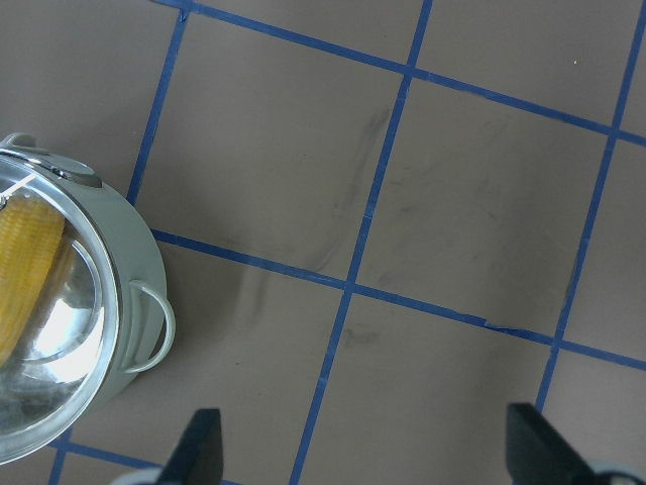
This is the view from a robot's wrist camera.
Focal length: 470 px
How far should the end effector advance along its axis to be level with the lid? The remaining forward travel before the fingers are even with the lid is 271 mm.
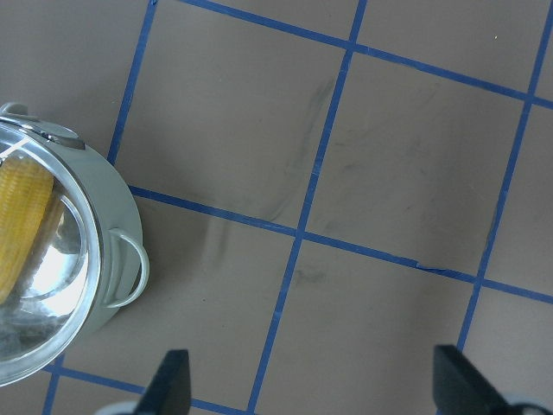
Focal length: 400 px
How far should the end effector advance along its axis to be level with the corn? The remaining forward travel before the fingers are even with the corn is 237 mm.
